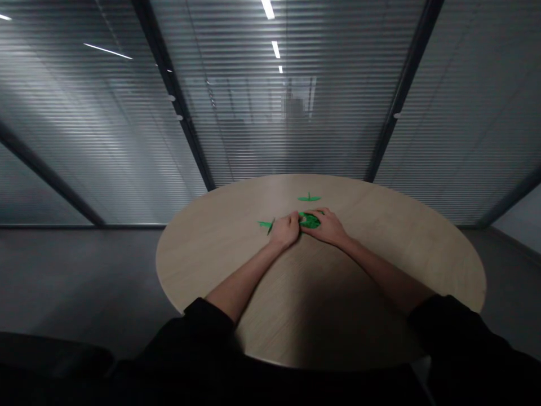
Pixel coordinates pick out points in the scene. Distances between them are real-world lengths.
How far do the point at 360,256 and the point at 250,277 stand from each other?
0.730 ft

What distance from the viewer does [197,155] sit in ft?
3.700

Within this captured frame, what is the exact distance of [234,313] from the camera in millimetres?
276

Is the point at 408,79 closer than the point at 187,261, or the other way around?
the point at 187,261

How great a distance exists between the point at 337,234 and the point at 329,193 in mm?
334

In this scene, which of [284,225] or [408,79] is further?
[408,79]

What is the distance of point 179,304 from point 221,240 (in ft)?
0.615

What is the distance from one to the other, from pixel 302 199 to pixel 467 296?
0.501 meters

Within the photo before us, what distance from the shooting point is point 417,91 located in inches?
31.80

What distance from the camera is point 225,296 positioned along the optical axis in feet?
0.908

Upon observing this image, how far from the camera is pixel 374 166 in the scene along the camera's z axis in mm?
1084

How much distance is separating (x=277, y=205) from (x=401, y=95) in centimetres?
96.8

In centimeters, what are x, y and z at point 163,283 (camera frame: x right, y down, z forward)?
(-20.8, 21.1, 36.9)

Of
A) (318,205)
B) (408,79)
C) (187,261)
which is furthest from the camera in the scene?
(408,79)

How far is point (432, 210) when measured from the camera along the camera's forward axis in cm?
54.5

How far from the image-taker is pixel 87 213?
1966mm

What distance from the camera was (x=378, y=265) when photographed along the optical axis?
0.320 meters

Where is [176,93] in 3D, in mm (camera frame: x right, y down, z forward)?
(-462, -726, 922)

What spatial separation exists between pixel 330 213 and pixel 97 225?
7.215ft

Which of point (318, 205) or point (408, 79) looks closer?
point (318, 205)

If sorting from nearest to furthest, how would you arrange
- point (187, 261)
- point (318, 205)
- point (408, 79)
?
point (187, 261) < point (318, 205) < point (408, 79)

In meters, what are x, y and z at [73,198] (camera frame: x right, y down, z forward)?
(-2.296, -0.067, 2.281)

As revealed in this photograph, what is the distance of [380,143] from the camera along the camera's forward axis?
0.995 metres
